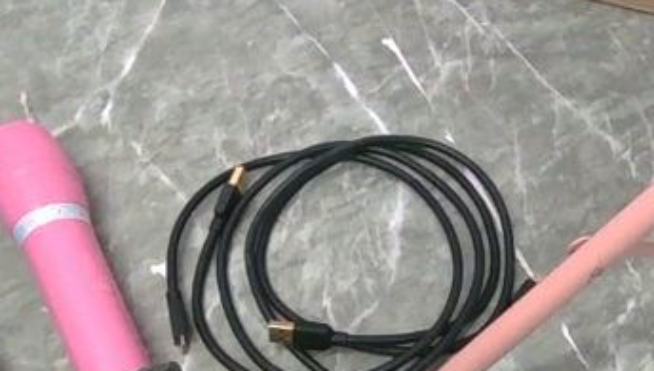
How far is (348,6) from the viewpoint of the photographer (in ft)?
1.86

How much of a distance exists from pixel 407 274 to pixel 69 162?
19.0cm

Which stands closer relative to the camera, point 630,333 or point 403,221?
point 630,333

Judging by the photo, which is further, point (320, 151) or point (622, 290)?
point (320, 151)

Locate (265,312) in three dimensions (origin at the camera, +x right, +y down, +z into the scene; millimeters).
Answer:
(-31, 66, 430)

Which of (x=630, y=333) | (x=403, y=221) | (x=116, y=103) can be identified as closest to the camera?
(x=630, y=333)

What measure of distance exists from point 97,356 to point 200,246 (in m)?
0.09

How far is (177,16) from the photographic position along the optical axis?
56.8 cm

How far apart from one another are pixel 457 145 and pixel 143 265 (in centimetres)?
19.2

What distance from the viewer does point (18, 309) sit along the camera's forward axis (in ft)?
1.47

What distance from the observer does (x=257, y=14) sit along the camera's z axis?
22.25 inches

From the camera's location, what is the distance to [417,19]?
1.826 feet

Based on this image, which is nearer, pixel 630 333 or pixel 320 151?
pixel 630 333

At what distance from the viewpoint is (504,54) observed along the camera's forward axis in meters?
0.54

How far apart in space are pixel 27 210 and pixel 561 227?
28.2 centimetres

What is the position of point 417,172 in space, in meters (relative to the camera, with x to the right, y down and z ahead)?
(0.053, -0.007, 0.479)

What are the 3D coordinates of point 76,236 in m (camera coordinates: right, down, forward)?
(-0.122, 0.027, 0.431)

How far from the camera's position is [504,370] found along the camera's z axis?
1.334ft

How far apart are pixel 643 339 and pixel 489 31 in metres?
0.23

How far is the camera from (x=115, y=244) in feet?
1.53

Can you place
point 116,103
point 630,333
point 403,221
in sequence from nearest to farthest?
point 630,333 → point 403,221 → point 116,103

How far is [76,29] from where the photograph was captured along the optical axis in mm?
565

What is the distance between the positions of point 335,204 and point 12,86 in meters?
0.21
